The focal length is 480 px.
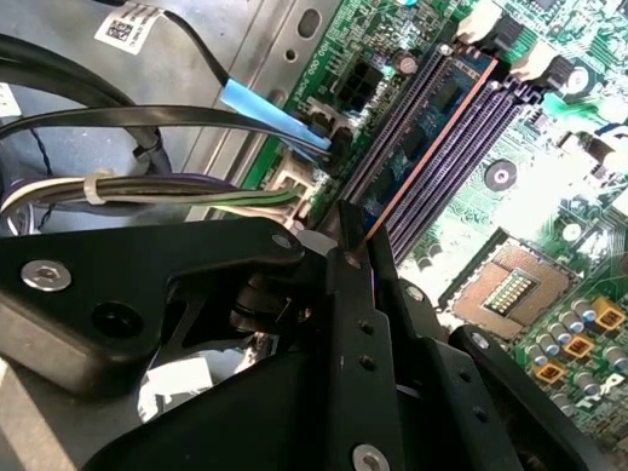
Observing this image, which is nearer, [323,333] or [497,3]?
[323,333]

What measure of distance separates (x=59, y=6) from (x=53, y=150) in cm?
5.1

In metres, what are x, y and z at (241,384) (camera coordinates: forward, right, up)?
(0.077, -0.012, -0.024)

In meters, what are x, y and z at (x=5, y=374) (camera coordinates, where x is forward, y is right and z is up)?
(0.068, -0.043, -0.020)

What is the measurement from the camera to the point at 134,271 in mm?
80

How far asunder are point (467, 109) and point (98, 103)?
0.372ft

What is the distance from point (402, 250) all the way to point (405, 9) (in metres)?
0.083

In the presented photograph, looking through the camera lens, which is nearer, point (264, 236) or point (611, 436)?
point (264, 236)

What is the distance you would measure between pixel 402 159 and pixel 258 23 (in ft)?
0.219

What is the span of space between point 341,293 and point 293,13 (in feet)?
0.344

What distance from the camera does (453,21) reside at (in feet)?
0.490

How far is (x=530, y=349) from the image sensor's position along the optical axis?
8.43 inches

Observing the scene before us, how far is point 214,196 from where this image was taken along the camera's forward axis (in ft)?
0.413

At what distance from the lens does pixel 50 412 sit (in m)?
0.064

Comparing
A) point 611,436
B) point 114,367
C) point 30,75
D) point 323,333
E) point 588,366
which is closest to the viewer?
point 114,367

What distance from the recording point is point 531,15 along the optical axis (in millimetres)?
148

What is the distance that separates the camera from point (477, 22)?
0.135m

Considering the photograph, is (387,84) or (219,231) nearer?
(219,231)

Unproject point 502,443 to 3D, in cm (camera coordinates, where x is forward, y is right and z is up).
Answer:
(7.5, 3.0, -3.4)

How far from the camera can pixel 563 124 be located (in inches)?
6.49

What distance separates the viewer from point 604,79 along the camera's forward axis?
0.518 ft

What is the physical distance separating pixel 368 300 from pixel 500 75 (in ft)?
0.302

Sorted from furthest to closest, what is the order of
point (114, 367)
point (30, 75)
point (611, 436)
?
point (611, 436) → point (30, 75) → point (114, 367)
